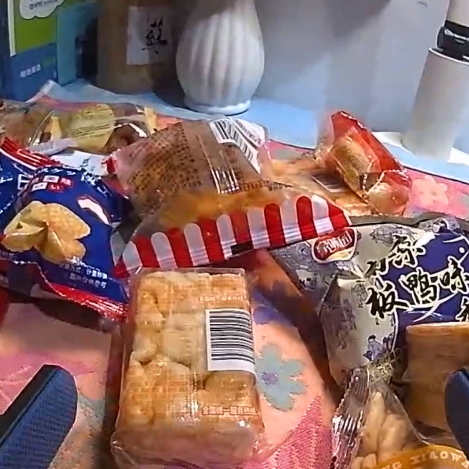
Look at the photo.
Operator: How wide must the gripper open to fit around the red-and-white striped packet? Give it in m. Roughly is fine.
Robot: 0.02 m.
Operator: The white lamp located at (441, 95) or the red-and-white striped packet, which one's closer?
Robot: The red-and-white striped packet.
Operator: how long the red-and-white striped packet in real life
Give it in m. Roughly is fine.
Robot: 0.11 m.
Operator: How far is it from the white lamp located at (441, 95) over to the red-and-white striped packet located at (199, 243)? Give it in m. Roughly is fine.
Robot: 0.28 m.
